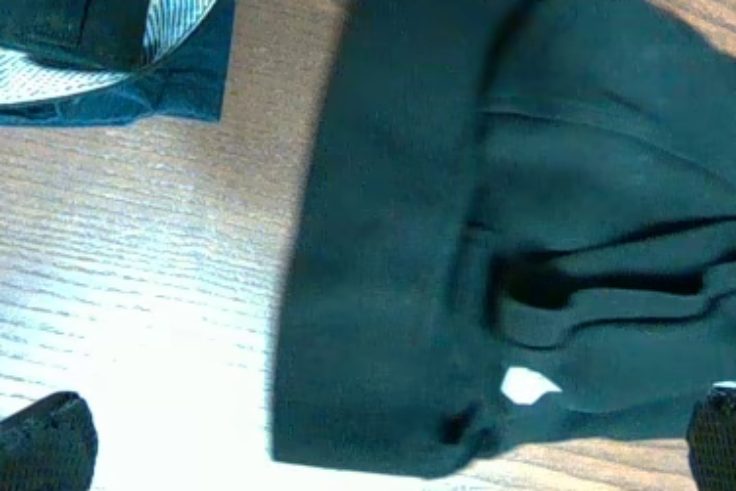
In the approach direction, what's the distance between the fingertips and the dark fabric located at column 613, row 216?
~170 mm.

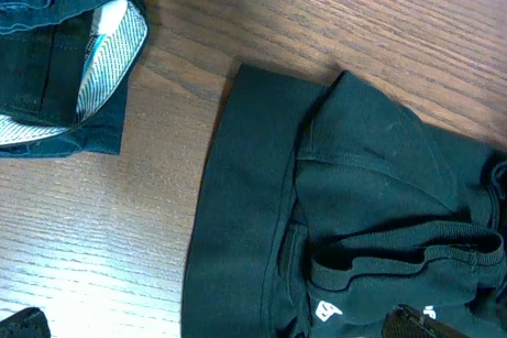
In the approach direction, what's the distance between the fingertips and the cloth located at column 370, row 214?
~167 mm.

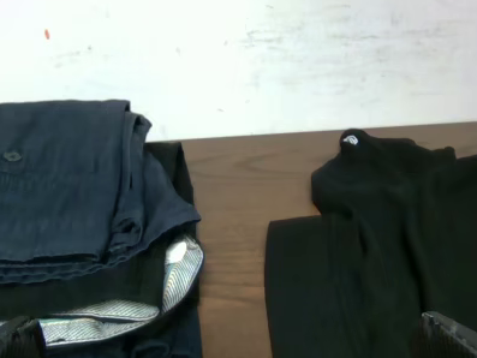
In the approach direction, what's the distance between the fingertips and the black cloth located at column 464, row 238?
~245 mm.

